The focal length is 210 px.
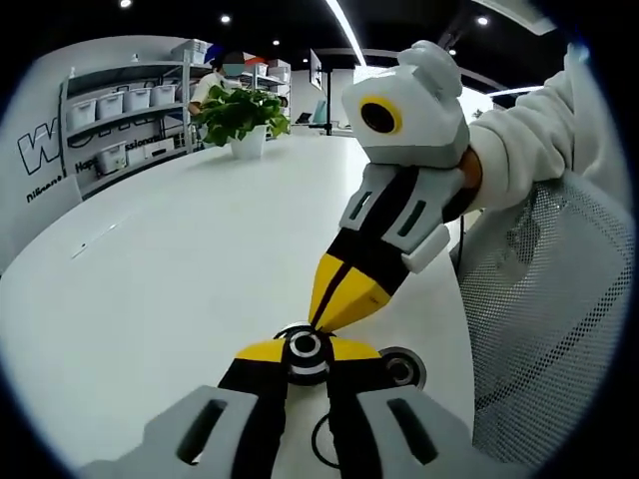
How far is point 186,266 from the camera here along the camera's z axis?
20.9 cm

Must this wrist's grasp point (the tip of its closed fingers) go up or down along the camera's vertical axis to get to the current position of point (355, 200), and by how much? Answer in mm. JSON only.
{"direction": "up", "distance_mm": 91}

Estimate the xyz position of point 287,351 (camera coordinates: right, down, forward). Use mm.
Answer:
(-15, 58, 102)

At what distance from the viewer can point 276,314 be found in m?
0.166

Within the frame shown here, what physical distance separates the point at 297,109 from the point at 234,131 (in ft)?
16.107

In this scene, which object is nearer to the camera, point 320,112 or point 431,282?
point 431,282

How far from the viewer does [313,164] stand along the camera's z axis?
639 millimetres

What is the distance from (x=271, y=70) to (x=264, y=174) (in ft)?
13.995

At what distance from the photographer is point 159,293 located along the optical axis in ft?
0.557

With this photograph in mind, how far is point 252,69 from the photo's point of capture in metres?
2.481

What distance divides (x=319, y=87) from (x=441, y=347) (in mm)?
2296

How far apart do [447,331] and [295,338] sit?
132 mm

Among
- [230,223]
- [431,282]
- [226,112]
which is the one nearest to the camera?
[431,282]

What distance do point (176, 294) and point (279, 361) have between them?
0.150m

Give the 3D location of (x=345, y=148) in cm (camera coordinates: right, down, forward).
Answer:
(16.4, -49.6, 101.9)

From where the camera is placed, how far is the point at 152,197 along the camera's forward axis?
0.414 metres

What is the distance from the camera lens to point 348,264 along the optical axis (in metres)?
0.133

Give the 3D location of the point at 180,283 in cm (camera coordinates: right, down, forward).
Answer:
(-14.0, 4.3, 18.6)

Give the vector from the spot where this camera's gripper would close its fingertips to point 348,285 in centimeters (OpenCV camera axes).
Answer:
(1.6, -3.4, 0.4)

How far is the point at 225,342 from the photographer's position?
139mm

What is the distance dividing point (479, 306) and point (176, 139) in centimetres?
309.7

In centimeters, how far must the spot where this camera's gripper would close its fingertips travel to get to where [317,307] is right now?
2.3

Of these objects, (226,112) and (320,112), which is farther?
(320,112)

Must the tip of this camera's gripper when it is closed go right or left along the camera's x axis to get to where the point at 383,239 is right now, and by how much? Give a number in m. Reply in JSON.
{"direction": "right", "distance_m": 0.038}

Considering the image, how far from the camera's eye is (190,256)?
0.225 metres

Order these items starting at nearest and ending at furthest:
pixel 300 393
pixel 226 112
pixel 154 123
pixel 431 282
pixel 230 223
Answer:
pixel 300 393
pixel 431 282
pixel 230 223
pixel 226 112
pixel 154 123
